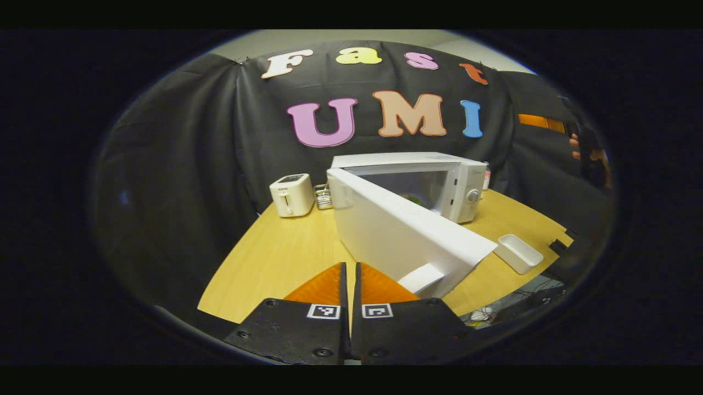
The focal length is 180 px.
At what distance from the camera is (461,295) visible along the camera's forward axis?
24.5cm

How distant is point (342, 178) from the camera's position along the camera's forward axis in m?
0.294

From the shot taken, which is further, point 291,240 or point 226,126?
point 226,126

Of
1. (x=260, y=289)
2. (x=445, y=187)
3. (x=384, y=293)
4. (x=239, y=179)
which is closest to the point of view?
(x=384, y=293)

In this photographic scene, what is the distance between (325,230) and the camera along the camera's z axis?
1.779 feet

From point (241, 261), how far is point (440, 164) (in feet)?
1.968

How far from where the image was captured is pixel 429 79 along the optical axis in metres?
0.608

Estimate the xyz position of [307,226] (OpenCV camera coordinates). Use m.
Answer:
(-0.148, 0.098, 0.569)

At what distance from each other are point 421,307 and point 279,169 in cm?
85.5

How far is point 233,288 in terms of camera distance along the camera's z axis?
0.928 ft

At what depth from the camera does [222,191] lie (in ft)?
2.114

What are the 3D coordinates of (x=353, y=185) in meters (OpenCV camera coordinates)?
(0.004, -0.026, 0.254)

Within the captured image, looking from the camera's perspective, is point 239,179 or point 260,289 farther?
point 239,179

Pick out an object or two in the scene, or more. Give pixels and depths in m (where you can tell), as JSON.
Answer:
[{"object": "door", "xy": [404, 232]}, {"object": "microwave", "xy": [434, 181], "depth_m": 0.499}, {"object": "white tray", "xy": [519, 253]}, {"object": "food", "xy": [409, 196]}, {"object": "boxy toaster", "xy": [291, 195], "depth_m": 0.582}, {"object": "wooden table", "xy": [274, 258], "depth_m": 0.404}]

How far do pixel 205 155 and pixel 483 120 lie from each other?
4.713 feet

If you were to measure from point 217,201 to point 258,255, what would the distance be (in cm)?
43.2

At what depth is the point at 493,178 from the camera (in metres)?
0.894

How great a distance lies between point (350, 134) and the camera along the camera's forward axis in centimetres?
73.5
